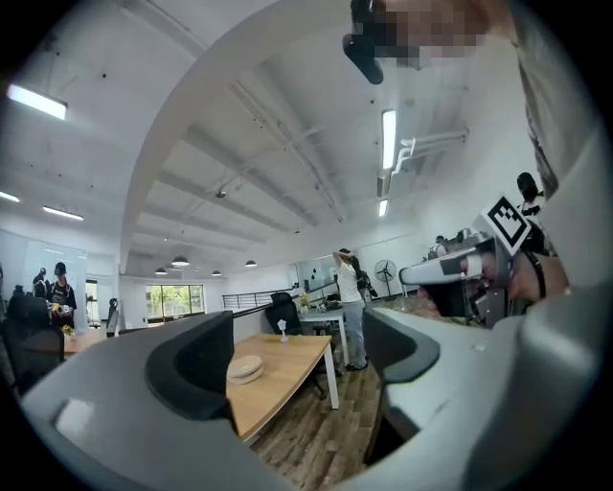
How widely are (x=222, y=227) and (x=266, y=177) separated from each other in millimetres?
3272

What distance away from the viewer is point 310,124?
1976mm

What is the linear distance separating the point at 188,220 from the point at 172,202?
939mm

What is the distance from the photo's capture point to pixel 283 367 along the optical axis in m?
0.699

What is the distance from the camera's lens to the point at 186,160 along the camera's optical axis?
2236mm

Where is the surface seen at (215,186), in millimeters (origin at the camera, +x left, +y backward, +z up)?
(2234, -3239, 1456)

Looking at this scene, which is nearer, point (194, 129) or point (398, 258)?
point (194, 129)

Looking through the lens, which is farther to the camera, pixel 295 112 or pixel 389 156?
pixel 389 156

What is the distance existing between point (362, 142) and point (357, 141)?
4.37 inches

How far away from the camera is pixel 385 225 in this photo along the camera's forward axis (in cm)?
537.8

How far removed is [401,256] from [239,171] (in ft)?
19.623

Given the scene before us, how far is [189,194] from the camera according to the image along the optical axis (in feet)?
10.327

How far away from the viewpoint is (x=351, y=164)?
303.2 centimetres

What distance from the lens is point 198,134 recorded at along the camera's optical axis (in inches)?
70.65

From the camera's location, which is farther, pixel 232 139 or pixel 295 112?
pixel 232 139

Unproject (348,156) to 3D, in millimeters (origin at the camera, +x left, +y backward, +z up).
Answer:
(-977, -2790, 1880)

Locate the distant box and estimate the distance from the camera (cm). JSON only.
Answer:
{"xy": [244, 367], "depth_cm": 62.3}

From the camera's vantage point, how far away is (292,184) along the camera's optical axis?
12.284ft
